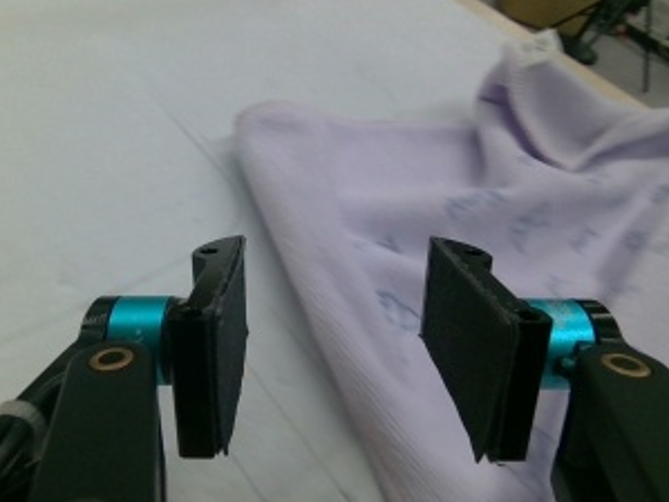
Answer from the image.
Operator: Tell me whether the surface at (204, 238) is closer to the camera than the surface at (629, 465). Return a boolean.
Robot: false
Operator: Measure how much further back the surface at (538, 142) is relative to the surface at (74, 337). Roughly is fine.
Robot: 14 cm
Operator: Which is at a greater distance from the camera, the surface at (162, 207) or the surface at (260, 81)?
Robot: the surface at (260, 81)
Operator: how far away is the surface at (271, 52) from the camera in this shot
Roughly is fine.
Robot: 28 cm
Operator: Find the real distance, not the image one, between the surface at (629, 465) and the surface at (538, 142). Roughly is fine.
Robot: 24 cm
